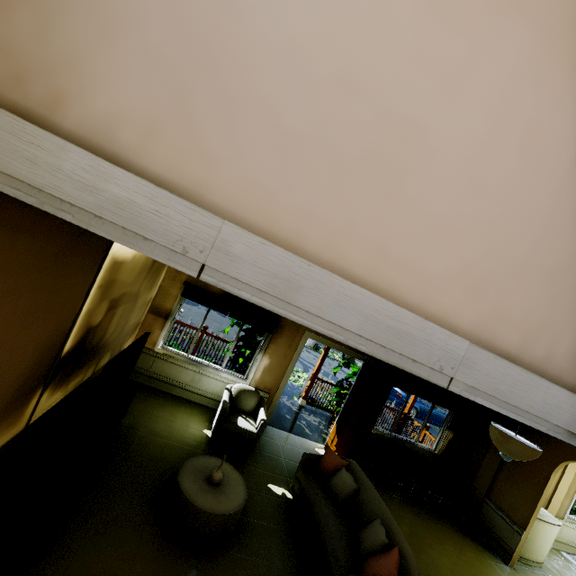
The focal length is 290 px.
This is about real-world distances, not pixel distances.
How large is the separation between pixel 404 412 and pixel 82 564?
8486 millimetres

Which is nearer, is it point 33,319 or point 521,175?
point 521,175

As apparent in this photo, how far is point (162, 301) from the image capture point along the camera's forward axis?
5527 millimetres

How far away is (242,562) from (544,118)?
4389mm

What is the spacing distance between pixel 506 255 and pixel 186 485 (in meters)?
3.80

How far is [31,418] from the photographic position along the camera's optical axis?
2656 millimetres

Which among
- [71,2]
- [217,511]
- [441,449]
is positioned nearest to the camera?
[71,2]

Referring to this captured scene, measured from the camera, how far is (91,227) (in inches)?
32.5

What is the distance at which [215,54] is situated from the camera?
0.86m

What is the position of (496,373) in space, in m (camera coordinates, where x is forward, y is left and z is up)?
(1.13, -0.82, -0.33)

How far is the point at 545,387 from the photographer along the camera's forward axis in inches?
46.5

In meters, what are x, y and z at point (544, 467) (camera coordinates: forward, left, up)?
(5.39, -4.79, -3.36)

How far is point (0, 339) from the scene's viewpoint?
69.3 inches

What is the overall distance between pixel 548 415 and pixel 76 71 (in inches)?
80.7

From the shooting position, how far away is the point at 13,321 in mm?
1807

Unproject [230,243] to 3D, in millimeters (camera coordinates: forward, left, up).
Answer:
(897, 178, 139)

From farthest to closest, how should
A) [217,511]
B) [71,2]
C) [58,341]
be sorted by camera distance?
1. [217,511]
2. [58,341]
3. [71,2]

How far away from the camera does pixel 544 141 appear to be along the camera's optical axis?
109 centimetres

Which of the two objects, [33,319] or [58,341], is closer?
[33,319]

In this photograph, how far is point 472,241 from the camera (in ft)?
3.53

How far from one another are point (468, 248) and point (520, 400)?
660 mm

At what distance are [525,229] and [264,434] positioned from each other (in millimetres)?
5878

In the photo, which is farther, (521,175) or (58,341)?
(58,341)
